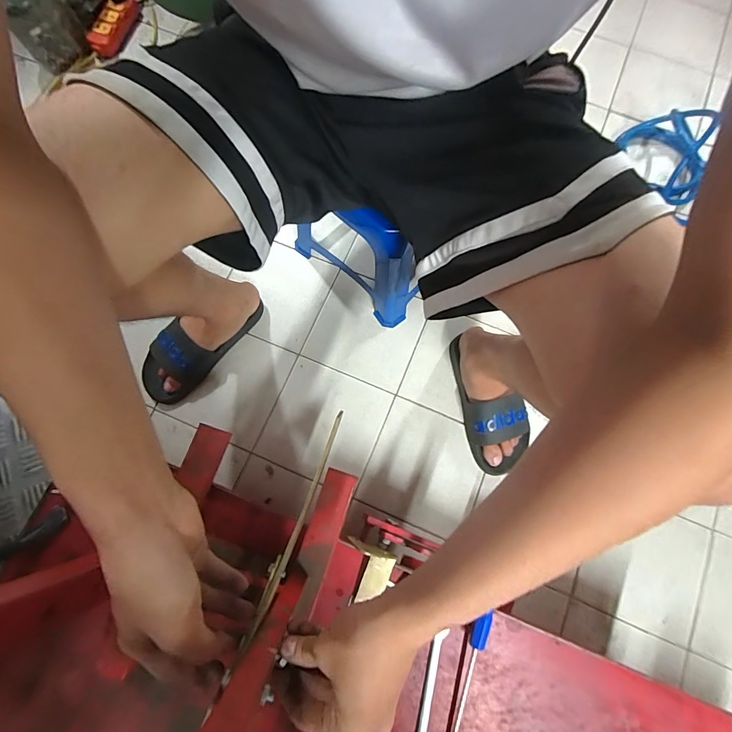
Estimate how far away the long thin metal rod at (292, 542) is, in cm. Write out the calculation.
Edge pixels: (342, 414), (244, 648)
Actual span ≈ 25.2 cm
Span in the image = √((342 - 244)² + (648 - 414)²) = 254 px
Focal length ≈ 390 px
Depth = focal length × actual span / span in the image = 390 × 25.2 / 254 = 38.7 cm
